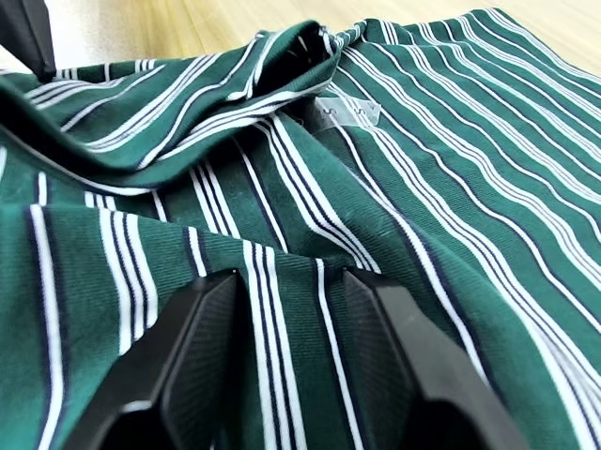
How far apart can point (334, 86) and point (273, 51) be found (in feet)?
0.15

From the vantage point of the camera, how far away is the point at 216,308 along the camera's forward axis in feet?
0.25

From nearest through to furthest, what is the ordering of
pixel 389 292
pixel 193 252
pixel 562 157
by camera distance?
1. pixel 389 292
2. pixel 193 252
3. pixel 562 157

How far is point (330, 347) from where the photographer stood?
0.09 metres

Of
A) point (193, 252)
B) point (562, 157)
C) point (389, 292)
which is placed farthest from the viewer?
point (562, 157)

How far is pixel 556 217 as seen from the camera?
121 mm

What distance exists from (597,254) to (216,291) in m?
0.14

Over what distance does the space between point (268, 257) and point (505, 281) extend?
89 mm

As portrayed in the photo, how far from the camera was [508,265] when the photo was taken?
110 mm

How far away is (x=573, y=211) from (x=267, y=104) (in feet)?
0.46

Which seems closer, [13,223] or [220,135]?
[13,223]

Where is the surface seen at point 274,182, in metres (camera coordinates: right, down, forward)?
(-0.010, -0.024, 0.113)

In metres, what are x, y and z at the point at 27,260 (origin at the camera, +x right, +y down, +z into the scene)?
(-0.074, 0.005, 0.077)

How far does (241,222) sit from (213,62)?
90mm

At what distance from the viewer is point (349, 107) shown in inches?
5.90

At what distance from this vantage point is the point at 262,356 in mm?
86

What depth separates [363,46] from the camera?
0.19m

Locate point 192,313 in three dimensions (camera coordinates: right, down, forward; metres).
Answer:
(-0.025, 0.017, 0.067)

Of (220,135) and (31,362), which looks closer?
(31,362)

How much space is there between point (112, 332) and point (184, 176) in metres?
0.06

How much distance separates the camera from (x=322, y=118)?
13.6 cm

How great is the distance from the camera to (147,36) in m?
0.18

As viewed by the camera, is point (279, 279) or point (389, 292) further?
point (279, 279)
